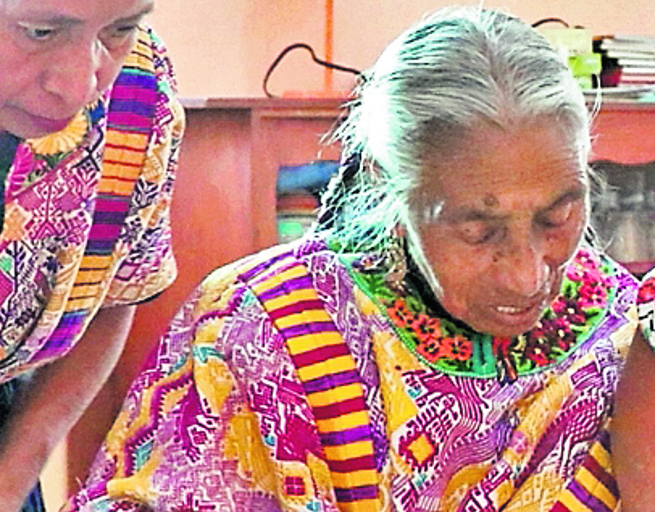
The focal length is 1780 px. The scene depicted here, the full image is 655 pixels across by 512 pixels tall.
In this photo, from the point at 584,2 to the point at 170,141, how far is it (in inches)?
111

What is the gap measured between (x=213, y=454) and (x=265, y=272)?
192 millimetres

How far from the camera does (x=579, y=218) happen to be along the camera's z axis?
1.71 metres

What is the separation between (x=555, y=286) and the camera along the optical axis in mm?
1728

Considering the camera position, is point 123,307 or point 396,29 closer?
point 123,307

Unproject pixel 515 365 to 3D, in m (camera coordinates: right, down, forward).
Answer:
(0.18, 0.11, 1.72)

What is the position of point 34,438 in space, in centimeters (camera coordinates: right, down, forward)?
(-28, 17, 171)

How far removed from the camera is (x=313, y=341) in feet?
5.58

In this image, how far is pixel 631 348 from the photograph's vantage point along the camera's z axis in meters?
1.68

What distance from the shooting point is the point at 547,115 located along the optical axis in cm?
168

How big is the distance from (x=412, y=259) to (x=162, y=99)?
0.92 ft

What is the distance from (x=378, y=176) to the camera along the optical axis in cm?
175

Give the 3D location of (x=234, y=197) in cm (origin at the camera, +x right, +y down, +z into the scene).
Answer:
(-18, -11, 354)

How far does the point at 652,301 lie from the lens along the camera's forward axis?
158cm

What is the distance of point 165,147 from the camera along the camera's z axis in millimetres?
1697

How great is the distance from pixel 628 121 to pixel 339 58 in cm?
73

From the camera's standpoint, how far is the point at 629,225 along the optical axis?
379 centimetres

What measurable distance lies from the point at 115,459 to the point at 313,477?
0.19 m

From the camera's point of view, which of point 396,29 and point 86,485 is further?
point 396,29

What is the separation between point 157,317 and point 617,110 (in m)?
1.07

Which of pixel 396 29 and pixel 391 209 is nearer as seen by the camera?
pixel 391 209
